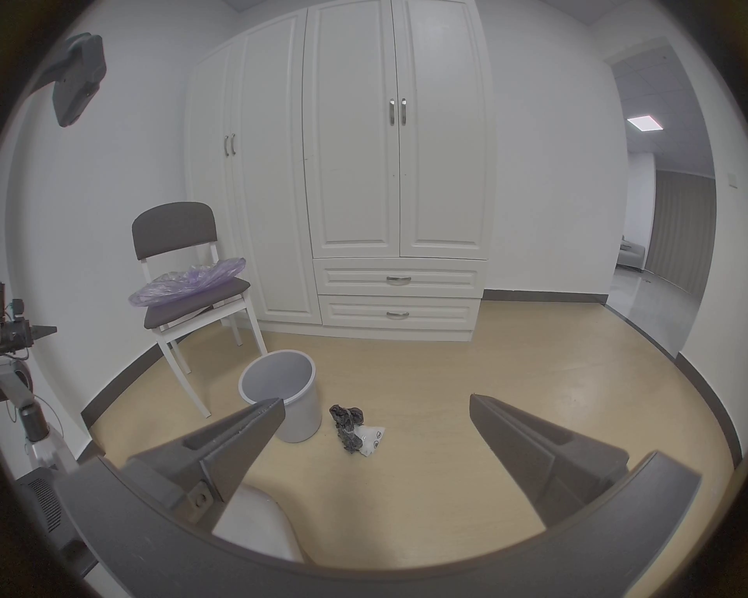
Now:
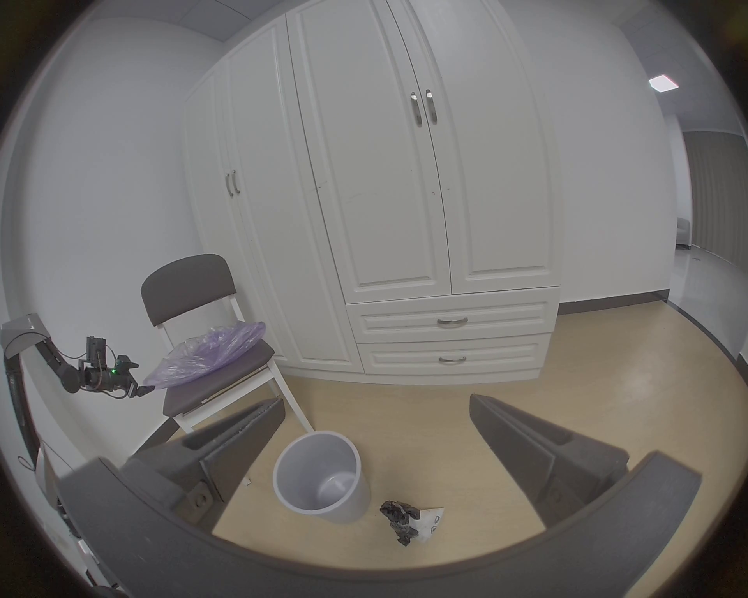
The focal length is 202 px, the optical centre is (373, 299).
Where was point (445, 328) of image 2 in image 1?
[393, 285]
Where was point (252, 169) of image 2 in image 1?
[251, 135]
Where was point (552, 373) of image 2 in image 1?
[484, 339]
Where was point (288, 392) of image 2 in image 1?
[255, 324]
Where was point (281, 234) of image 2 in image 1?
[266, 193]
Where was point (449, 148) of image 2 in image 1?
[411, 144]
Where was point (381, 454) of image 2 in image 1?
[332, 387]
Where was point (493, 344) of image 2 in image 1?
[432, 303]
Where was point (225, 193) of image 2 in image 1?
[221, 153]
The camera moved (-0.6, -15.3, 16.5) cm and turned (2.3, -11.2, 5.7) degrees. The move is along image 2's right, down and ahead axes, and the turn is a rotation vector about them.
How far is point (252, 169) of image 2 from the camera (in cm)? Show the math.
Match in image 1: (251, 135)
Lens distortion: too large to triangulate
Depth ≈ 64.7 cm
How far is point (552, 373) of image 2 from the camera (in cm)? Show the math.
Match in image 1: (484, 339)
Lens distortion: too large to triangulate
Depth ≈ 71.0 cm
